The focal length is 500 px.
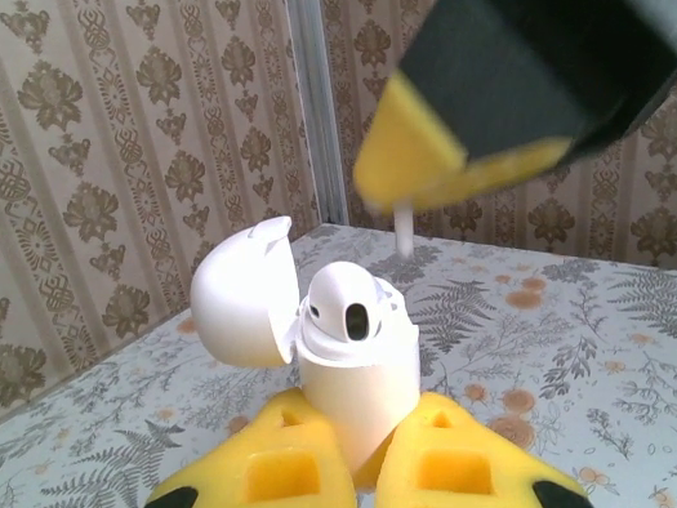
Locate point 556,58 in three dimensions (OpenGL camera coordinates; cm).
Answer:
(6.0, 5.4, -13.5)

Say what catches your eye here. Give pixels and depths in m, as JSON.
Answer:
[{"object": "charging case", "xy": [353, 352], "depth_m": 0.076}]

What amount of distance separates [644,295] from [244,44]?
2.106 ft

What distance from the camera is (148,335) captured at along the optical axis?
2.091 feet

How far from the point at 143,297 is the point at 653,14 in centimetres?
66.6

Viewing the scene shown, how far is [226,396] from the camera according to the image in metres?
0.508

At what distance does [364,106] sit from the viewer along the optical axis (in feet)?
2.764

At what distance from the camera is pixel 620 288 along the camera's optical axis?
1.914ft

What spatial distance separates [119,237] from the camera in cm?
63.8

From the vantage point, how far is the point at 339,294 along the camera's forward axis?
7.8 centimetres

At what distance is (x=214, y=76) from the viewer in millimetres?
719

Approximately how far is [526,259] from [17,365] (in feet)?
2.077

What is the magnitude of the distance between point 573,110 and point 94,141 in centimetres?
58.9

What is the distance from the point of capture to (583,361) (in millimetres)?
478

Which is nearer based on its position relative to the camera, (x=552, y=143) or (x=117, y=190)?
(x=552, y=143)

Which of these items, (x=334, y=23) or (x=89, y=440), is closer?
(x=89, y=440)

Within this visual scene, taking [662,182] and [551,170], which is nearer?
[551,170]

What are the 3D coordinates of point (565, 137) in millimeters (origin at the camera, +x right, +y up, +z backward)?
(61, 31, -131)
